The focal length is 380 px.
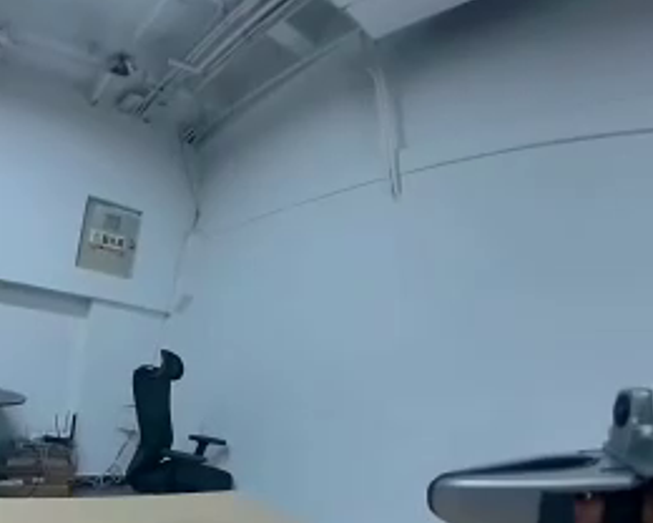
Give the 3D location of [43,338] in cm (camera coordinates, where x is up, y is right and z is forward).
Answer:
(-43.0, -187.2, 204.6)

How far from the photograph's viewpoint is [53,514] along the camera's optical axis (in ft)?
1.449

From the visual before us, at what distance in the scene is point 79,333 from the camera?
7.409 ft

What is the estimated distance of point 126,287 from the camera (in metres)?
2.541

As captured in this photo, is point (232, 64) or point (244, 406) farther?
point (232, 64)

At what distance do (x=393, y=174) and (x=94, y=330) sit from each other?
83.69 inches

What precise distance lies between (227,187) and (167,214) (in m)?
0.537

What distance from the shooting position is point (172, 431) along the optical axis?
1.921m

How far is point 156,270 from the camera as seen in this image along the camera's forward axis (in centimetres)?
276.3

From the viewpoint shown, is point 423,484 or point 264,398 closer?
point 423,484

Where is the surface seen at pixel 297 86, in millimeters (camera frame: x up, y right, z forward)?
(1173, -132, 2674)

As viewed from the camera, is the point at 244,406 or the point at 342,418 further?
the point at 244,406

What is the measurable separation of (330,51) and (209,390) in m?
2.280

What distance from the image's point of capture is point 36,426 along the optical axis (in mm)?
1858

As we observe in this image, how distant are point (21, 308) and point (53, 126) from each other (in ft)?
4.449

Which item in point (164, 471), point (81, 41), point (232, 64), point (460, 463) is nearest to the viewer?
point (460, 463)

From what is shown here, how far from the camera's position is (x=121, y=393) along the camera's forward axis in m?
2.384

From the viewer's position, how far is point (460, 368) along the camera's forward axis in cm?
153.4

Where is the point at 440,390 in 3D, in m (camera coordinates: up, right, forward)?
(-0.482, 0.476, 1.545)

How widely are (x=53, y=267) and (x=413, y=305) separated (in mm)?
2193

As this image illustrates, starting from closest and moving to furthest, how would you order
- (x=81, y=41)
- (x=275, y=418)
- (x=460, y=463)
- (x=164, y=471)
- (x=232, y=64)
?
1. (x=460, y=463)
2. (x=164, y=471)
3. (x=275, y=418)
4. (x=81, y=41)
5. (x=232, y=64)

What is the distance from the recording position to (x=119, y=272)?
8.247ft

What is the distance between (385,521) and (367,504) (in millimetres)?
110
